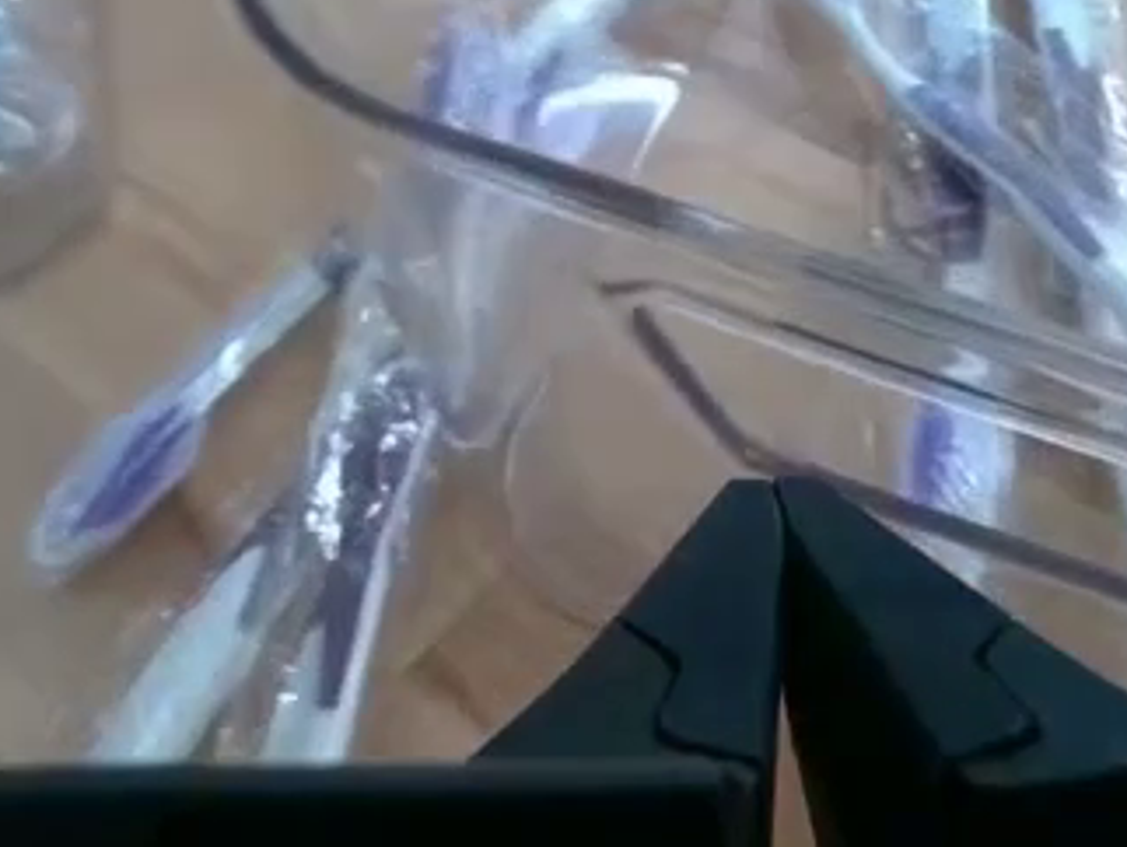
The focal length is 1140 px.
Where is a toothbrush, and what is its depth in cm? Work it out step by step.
Location: (127, 467)
Edge pixels: (32, 564), (349, 247)
Apparent size = sqrt((349 - 32)**2 + (564 - 247)**2) = 448 px
Real size ~ 7.4 cm
Distance from the camera = focal length * real size / apparent size = 1140 * 7.4 / 448 = 18.8 cm
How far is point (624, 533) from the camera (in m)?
0.179
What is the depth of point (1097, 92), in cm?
25.1
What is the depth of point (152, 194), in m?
0.219
